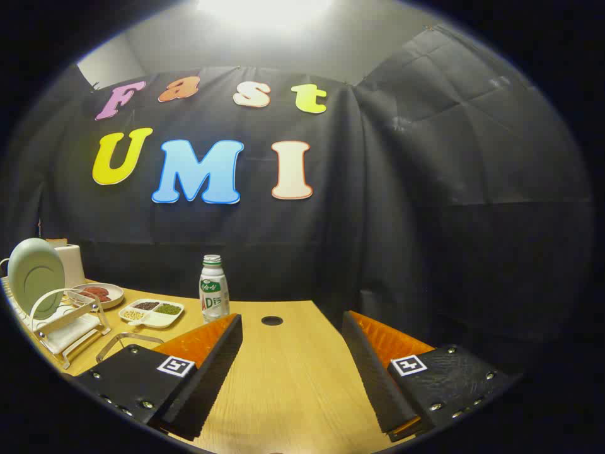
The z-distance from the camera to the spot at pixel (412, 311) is 534mm.
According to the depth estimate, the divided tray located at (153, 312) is 374mm from the camera.
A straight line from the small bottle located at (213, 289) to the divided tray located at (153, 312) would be 229mm long.
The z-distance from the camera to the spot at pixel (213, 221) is 717mm.
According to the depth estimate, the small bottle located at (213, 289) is 356mm from the camera.
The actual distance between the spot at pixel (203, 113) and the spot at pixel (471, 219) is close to 1081mm.
